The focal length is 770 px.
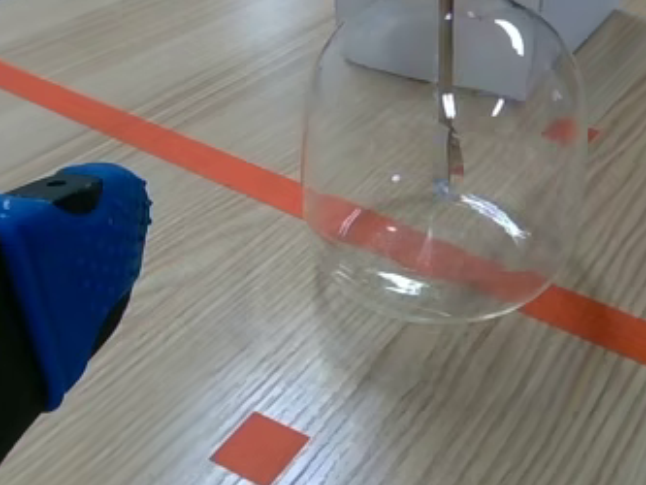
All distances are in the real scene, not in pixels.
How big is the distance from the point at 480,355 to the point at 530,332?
0.065 ft

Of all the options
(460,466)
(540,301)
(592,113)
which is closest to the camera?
(460,466)

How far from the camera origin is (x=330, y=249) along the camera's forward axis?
0.24 metres

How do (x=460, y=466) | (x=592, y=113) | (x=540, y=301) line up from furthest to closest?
(x=592, y=113) > (x=540, y=301) > (x=460, y=466)

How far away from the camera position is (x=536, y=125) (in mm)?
209

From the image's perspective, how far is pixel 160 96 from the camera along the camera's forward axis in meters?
0.38

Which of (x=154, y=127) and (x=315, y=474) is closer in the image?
(x=315, y=474)

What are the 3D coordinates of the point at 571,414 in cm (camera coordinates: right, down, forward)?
(7.1, 4.9, 21.5)

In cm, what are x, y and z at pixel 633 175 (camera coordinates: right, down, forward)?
(13.0, -2.8, 31.1)

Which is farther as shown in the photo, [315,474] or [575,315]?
[575,315]

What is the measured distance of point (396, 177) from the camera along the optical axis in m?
0.21

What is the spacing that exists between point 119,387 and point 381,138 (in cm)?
10.7

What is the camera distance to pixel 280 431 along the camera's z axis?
217 millimetres

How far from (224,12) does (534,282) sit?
0.31m

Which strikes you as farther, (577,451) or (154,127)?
(154,127)

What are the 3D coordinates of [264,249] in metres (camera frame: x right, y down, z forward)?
(-0.021, 0.002, 0.282)

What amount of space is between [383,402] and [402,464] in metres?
0.02

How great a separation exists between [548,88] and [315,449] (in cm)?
11.9

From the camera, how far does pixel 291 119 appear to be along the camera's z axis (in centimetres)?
35.9

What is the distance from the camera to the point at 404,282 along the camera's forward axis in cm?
22.8

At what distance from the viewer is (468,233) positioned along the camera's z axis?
0.711ft

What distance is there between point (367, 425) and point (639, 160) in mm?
184

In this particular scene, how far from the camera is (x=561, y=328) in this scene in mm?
243
